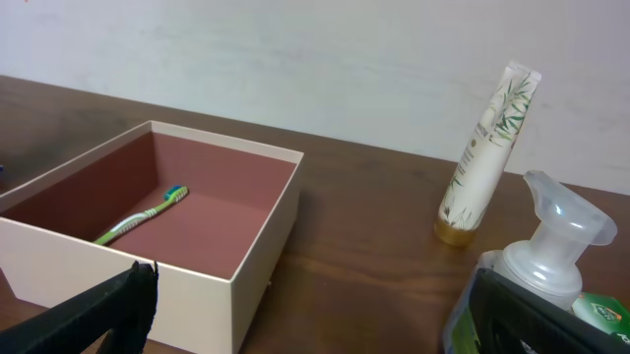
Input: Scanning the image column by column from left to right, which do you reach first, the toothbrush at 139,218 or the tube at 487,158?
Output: The toothbrush.
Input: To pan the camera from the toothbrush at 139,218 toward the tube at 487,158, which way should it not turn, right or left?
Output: Left.
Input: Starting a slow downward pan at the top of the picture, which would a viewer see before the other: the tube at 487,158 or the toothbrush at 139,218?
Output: The tube.
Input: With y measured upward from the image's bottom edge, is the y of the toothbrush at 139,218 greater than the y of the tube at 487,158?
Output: No.
